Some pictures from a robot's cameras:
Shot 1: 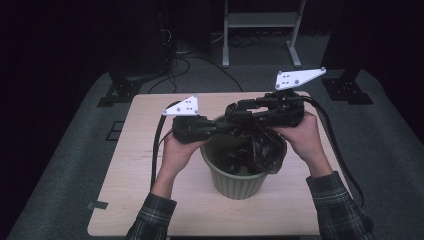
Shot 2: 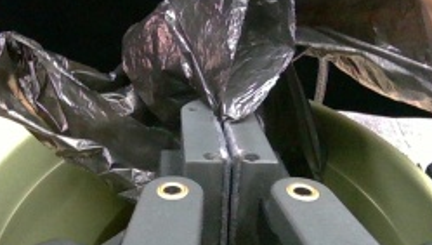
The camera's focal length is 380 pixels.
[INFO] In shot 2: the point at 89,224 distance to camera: 233 mm
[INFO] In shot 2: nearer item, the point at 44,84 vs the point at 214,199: The point at 214,199
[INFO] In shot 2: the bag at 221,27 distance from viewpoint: 125 mm
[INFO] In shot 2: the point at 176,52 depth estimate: 134 mm
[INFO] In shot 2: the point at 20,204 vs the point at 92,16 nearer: The point at 20,204
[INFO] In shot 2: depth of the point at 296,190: 77 mm
